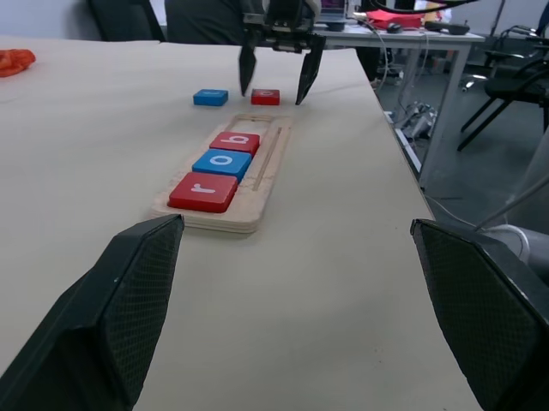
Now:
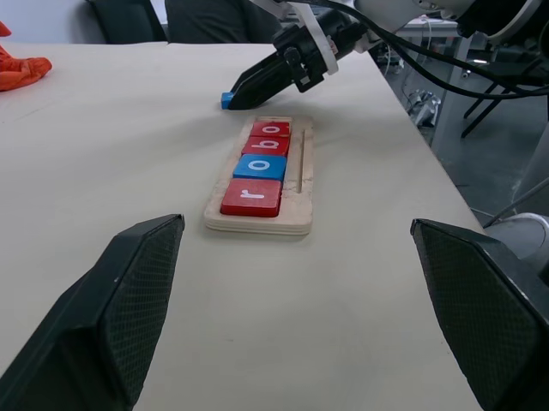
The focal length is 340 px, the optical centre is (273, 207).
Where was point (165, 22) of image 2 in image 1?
[164, 24]
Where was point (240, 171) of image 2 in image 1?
[200, 165]
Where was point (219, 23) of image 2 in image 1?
[216, 26]
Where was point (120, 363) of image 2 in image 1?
on the gripper
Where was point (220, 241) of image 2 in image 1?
hidden
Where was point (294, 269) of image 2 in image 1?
[236, 266]
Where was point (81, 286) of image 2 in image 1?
on the gripper
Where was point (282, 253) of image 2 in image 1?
[227, 250]
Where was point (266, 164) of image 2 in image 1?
[228, 160]
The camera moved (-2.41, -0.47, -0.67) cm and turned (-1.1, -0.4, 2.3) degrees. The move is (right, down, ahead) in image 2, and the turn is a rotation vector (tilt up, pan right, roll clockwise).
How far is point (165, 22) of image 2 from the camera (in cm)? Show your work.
Match in image 1: (164, 24)
Lens distortion: small
With the camera's turn undone = (164, 24) rotated by (1.1, 0.4, -2.3) degrees = (158, 20)
Parallax in x = 158 - 165 = -7 px, too small to triangulate
Depth by eye: about 109.1 cm
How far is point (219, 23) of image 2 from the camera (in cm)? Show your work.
Match in image 1: (216, 26)
Lens distortion: small
With the camera's turn undone = (216, 26) rotated by (1.1, 0.4, -2.3) degrees = (210, 20)
Parallax in x = 210 - 219 = -9 px, too small to triangulate
Depth by eye: about 96.5 cm
